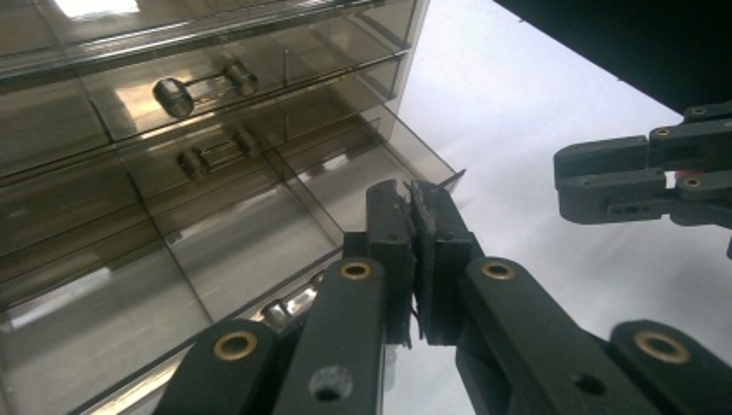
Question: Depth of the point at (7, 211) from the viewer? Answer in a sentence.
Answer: Along the camera's viewing axis, the point at (7, 211) is 12.6 cm out.

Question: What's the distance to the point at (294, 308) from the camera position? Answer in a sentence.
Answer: Seen from the camera, the point at (294, 308) lies at a depth of 16.7 cm.

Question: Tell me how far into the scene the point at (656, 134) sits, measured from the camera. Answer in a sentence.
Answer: The estimated depth of the point at (656, 134) from the camera is 17.9 cm.

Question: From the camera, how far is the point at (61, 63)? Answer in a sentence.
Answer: As far as I can tell, the point at (61, 63) is 10.7 cm from the camera.

